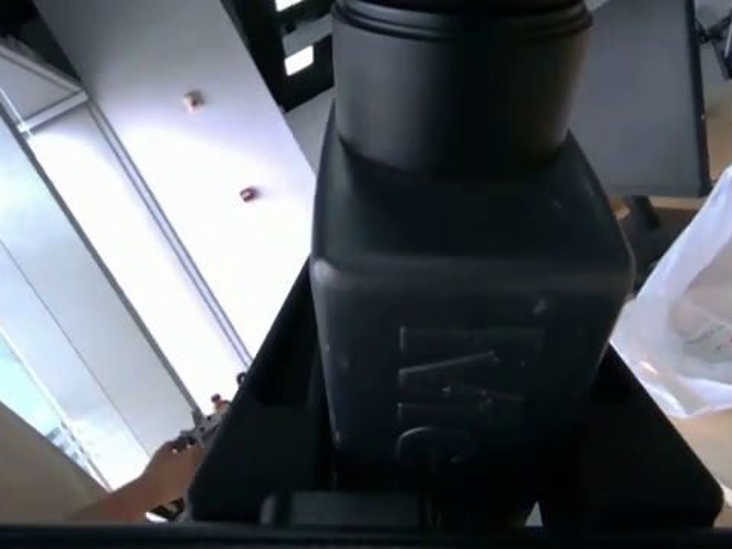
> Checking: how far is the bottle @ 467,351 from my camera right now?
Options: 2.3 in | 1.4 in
2.3 in
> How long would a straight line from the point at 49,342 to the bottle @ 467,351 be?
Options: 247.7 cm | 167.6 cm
247.7 cm
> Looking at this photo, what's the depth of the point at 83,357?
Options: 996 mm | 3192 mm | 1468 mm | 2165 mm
2165 mm
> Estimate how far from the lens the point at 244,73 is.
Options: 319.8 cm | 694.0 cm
319.8 cm
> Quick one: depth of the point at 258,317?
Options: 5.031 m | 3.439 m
3.439 m
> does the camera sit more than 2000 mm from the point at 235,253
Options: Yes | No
Yes
